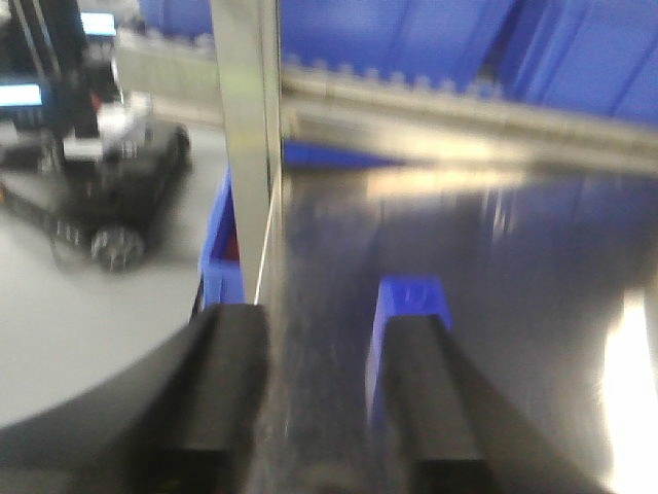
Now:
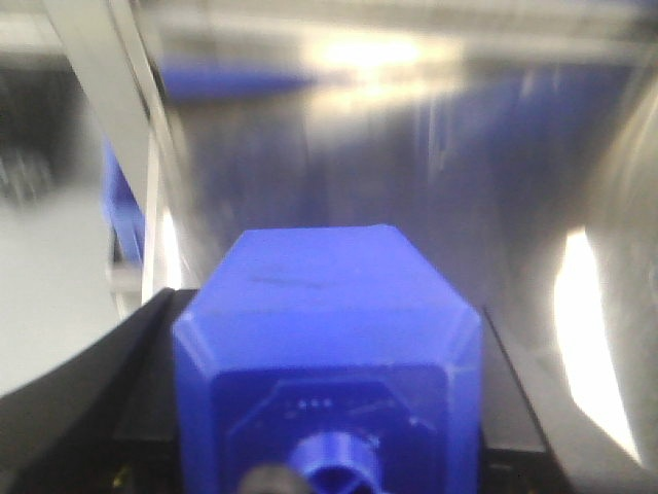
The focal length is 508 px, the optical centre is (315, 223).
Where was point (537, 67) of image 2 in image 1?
[595, 172]
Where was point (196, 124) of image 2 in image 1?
[305, 188]
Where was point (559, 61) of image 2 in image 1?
[615, 171]
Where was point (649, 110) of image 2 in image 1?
out of view
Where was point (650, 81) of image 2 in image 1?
out of view
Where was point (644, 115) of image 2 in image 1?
out of view
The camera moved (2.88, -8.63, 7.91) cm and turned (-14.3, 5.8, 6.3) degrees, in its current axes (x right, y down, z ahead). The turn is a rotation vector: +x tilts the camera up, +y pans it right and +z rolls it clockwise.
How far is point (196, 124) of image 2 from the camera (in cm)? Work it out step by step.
In image 1: (305, 188)
Lens distortion: small
Without the rotation = (305, 188) rotated by (14.3, -5.8, -6.3) degrees = (240, 59)
Parallax in y = 59 − 124 = -65 px
Pixels from centre = 59 − 223 = -164 px
Depth = (focal length × move down − pixels from centre × move ahead) / parallax = (508 × (-8.63) − (-164) × 7.91) / (-65) = (-4384.04 − (-1297.24)) / (-65) = -3086.8 / (-65) = 47.5 cm
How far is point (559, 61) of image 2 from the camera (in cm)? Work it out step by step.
In image 1: (615, 171)
Lens distortion: small
Without the rotation = (615, 171) rotated by (14.3, -5.8, -6.3) degrees = (552, 12)
Parallax in y = 12 − 61 = -49 px
Pixels from centre = 12 − 223 = -211 px
Depth = (focal length × move down − pixels from centre × move ahead) / parallax = (508 × (-8.63) − (-211) × 7.91) / (-49) = (-4384.04 − (-1669.01)) / (-49) = -2715.03 / (-49) = 55.4 cm
